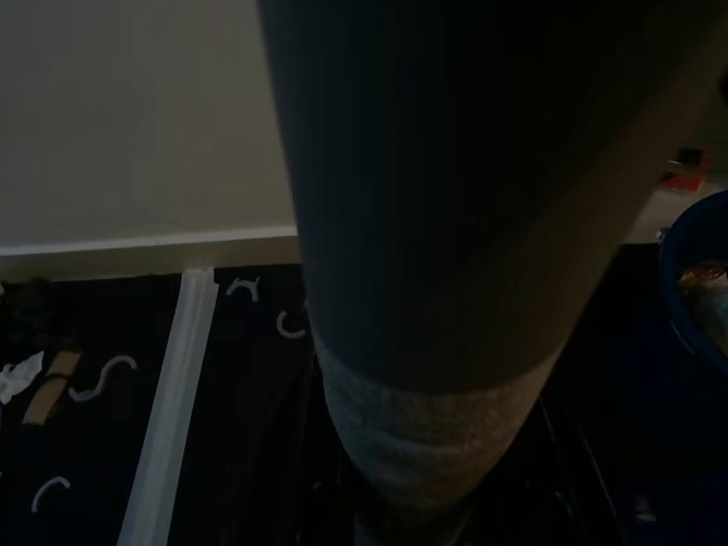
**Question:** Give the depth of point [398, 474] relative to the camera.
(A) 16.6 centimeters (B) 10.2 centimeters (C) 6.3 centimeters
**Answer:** C

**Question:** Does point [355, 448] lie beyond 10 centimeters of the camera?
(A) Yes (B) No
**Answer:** B

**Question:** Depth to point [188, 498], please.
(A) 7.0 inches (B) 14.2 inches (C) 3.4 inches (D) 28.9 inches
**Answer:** D

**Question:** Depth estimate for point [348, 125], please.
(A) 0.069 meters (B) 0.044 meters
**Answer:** B

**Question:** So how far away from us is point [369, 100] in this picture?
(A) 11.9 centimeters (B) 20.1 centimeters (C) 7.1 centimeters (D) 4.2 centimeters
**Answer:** D

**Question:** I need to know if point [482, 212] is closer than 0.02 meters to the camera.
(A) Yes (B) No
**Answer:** B

